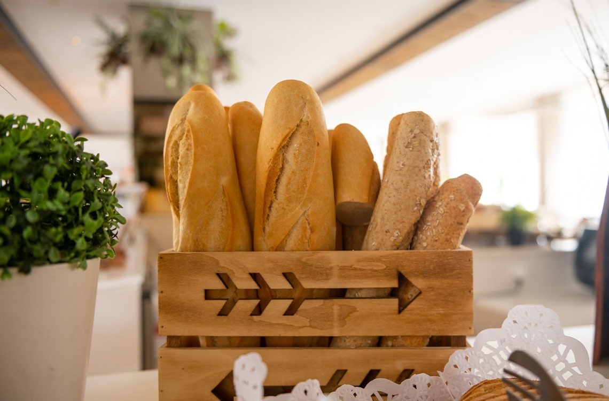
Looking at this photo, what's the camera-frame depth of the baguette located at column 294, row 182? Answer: Around 64.5 centimetres.
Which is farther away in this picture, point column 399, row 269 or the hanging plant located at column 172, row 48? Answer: The hanging plant located at column 172, row 48.
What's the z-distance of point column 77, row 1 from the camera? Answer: Around 319.5 centimetres.
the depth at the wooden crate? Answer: Around 60.4 centimetres.
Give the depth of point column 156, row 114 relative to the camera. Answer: Around 304.3 centimetres.
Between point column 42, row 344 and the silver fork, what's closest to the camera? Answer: The silver fork.
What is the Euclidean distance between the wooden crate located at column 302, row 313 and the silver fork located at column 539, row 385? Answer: Around 24.4 centimetres.
